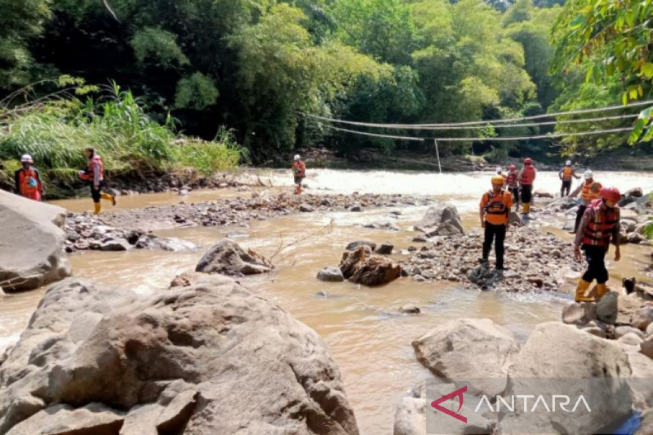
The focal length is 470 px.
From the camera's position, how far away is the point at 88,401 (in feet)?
7.59

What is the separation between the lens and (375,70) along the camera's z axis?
2489 centimetres

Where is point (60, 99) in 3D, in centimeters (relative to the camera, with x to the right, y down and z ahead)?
(-821, -364, 1436)

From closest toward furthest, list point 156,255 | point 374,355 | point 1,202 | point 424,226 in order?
point 374,355 < point 1,202 < point 156,255 < point 424,226

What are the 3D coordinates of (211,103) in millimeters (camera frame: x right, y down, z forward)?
(-5201, -5152, 21016)

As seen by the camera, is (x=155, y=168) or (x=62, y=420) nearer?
(x=62, y=420)

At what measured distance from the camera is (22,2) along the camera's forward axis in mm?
15711

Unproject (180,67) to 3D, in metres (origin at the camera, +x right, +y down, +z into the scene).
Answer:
(-6.99, -7.20, 22.33)

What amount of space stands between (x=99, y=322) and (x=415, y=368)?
2.54 m

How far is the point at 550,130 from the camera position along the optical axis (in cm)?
4291

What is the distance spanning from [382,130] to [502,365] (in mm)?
27317

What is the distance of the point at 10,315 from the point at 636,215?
13.1 m

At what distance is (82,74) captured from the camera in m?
20.9

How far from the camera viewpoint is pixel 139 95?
2161 centimetres

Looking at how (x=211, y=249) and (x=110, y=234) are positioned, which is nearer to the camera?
(x=211, y=249)

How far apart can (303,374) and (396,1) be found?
34318mm

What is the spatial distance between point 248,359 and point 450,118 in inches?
1195

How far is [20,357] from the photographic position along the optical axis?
2.81 m

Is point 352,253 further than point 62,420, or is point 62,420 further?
point 352,253

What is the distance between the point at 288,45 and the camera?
70.0ft

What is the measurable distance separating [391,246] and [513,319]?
3.07m

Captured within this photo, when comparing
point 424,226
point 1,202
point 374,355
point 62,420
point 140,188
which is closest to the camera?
point 62,420

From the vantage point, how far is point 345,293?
602cm
